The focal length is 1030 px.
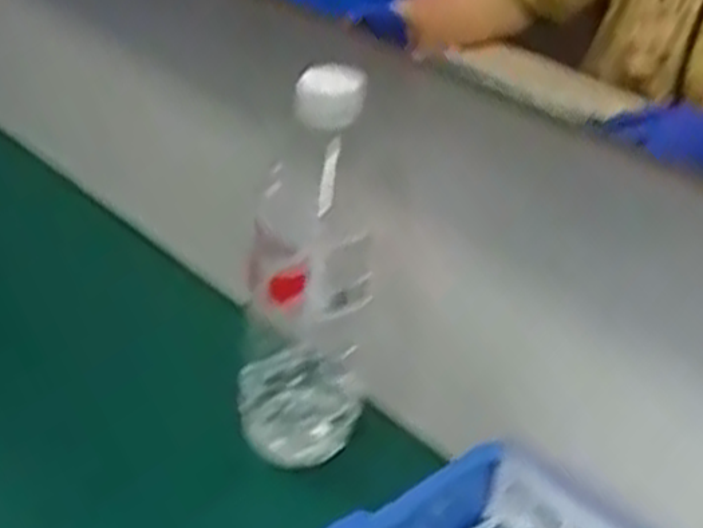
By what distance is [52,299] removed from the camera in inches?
43.39

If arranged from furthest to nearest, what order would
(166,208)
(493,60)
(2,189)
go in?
(166,208) > (493,60) > (2,189)

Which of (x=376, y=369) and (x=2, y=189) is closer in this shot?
(x=376, y=369)

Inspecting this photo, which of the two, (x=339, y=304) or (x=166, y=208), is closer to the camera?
(x=339, y=304)

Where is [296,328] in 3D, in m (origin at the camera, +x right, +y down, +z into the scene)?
(-0.028, 0.034, 0.534)

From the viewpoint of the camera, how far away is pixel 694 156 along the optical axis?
0.899 metres

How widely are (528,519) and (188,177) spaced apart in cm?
77.1

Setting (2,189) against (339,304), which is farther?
(2,189)

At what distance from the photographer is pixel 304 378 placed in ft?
2.007

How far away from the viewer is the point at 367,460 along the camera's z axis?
618 mm

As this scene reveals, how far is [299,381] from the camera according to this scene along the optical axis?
611 millimetres

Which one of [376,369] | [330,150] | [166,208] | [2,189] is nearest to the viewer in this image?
[330,150]

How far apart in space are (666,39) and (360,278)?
0.751 metres

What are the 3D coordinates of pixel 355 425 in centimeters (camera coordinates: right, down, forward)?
(0.2, 9.3, 59.7)

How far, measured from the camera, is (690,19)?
1.138 meters

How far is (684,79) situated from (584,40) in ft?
0.742

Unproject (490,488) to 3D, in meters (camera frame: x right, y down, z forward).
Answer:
(0.073, 0.118, 0.547)

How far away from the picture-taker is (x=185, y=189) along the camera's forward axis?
1.229 metres

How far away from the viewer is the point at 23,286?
3.469 feet

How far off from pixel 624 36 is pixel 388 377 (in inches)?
29.24

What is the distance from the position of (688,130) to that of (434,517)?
50.7 cm

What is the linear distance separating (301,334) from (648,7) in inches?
31.26

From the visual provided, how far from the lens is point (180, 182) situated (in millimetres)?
1217
